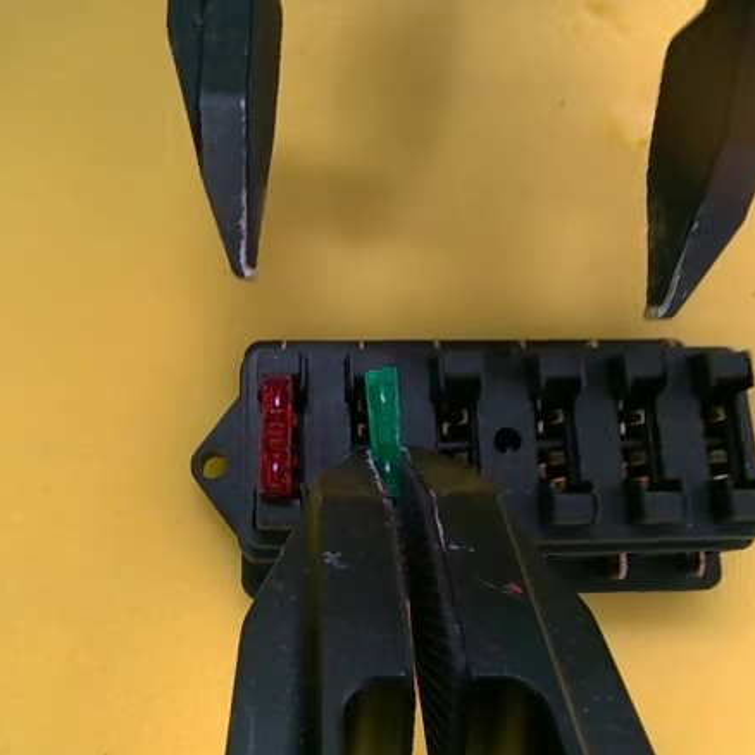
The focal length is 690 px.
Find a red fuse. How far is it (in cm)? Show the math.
Position in the image: (276, 392)
Edges: (277, 376), (277, 497)
Size in pixels = 497 - 376 = 121 px
Physical size ~ 2.1 cm
Depth = focal length * physical size / size in pixels = 690 * 2.1 / 121 = 12.0 cm
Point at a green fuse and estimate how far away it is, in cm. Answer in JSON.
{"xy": [383, 395], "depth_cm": 11.3}
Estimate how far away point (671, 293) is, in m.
0.115
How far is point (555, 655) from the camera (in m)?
0.061
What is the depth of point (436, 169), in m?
0.158
